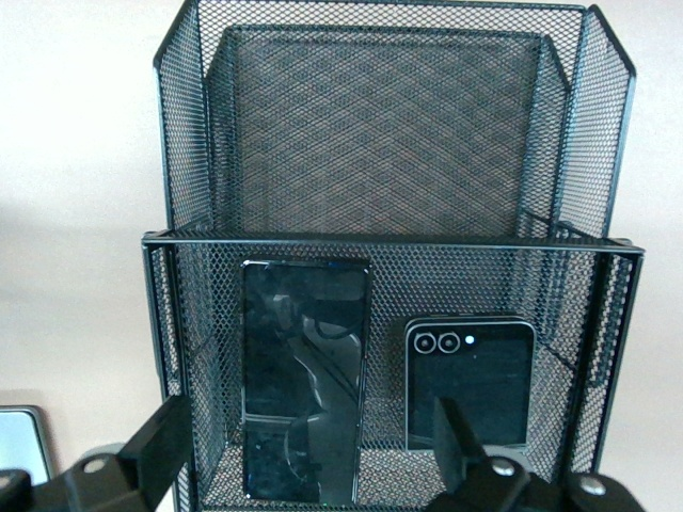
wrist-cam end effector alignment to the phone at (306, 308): 0.9 cm to the left, 2.4 cm up.
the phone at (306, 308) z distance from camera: 23.0 cm.
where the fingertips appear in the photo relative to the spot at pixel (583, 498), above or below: Above.
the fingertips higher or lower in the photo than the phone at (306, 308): Lower.
